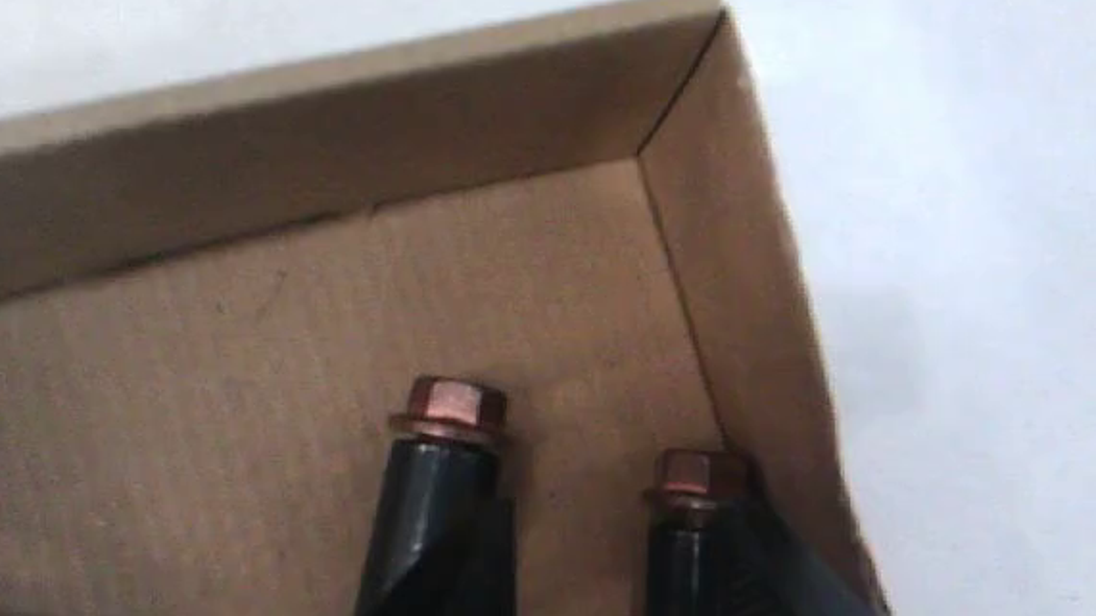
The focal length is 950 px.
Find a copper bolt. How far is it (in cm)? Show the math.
Position in the image: (446, 407)
Edge pixels: (408, 403), (505, 417)
Apparent size = sqrt((505 - 408)^2 + (417 - 403)^2) = 98 px
Real size ≈ 1.6 cm
Distance from the camera = focal length * real size / apparent size = 950 * 1.6 / 98 = 15.5 cm
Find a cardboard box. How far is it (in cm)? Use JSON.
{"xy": [532, 210], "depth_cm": 17.7}
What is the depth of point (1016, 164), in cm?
20.5
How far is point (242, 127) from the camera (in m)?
0.121
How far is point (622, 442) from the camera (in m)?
0.173
